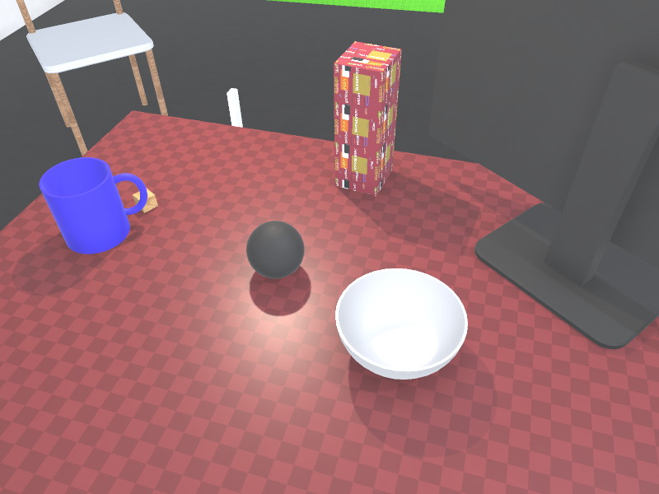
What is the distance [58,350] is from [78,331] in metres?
0.031

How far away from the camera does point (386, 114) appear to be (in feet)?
2.503

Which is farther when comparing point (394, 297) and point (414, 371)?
point (394, 297)

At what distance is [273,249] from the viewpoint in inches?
26.04

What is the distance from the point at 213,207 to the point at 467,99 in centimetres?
39.5

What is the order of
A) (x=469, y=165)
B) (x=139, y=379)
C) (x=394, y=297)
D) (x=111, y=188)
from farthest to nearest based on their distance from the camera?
(x=469, y=165)
(x=111, y=188)
(x=394, y=297)
(x=139, y=379)

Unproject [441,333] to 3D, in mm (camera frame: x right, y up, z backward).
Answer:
(129, -100, -625)

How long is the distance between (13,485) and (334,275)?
41.1cm

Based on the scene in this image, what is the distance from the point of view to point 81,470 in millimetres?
532

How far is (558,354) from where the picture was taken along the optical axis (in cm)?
62.1

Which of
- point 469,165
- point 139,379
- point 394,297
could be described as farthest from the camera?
point 469,165

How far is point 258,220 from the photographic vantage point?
0.798 meters

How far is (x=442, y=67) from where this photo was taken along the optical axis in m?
0.743

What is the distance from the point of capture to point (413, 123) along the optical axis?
8.635 ft

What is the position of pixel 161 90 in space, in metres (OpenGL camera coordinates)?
(-0.741, 0.686, -2.399)

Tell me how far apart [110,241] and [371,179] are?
1.250 feet

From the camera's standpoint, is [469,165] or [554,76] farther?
[469,165]

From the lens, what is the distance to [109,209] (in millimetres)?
729

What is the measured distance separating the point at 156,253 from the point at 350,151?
310mm

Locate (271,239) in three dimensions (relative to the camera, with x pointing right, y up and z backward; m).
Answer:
(-0.071, 0.010, -0.664)

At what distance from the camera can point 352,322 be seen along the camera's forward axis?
63.3cm

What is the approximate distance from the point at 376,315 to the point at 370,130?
26.7cm
